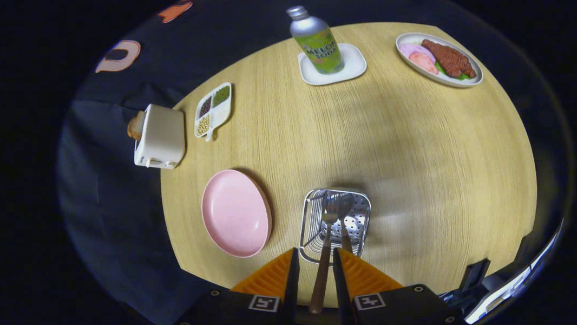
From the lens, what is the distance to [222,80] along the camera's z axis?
0.51 metres

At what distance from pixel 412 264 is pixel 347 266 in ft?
0.74

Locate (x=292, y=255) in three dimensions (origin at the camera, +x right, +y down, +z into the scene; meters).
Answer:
(0.001, 0.080, 0.116)

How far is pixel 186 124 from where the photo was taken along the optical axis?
55.6 cm

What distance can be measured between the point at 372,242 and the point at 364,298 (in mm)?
230

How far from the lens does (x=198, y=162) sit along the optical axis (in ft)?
1.54

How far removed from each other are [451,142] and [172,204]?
792 millimetres

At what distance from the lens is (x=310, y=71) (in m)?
0.34

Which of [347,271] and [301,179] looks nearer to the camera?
[347,271]

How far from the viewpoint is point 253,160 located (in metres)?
0.37

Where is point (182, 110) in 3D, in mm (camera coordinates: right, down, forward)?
(-442, -252, 609)

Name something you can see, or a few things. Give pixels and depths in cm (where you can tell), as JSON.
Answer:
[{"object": "square wire cutlery holder", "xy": [335, 224]}, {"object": "round pink plate", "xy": [235, 213], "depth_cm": 36.7}, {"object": "round light-wood desk", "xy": [423, 156], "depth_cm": 21.6}, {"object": "white square coaster", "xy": [354, 62], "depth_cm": 29.3}, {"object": "metal fork", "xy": [325, 248]}, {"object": "white toaster", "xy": [159, 136]}]

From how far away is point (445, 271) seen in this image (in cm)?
15.6

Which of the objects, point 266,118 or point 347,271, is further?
point 266,118

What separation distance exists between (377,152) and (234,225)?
1.111ft

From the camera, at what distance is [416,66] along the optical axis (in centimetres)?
21.1

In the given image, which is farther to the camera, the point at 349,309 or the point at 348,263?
the point at 348,263

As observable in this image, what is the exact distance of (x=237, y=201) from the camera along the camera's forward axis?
0.37 meters
